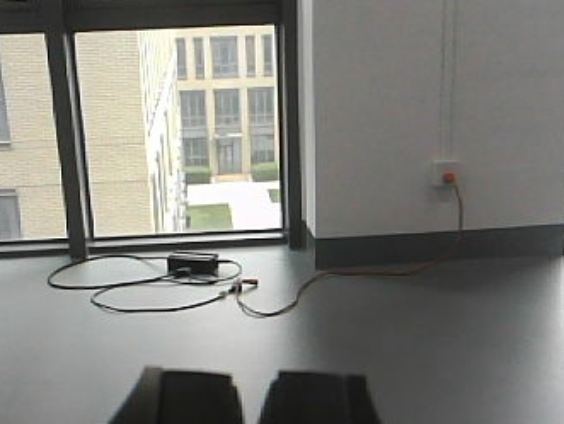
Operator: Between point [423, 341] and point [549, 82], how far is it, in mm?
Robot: Roughly 1030 mm in a straight line.
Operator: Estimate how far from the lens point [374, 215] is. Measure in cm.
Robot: The camera is 279.6 cm from point [374, 215].
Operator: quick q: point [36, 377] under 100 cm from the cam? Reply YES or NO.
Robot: NO
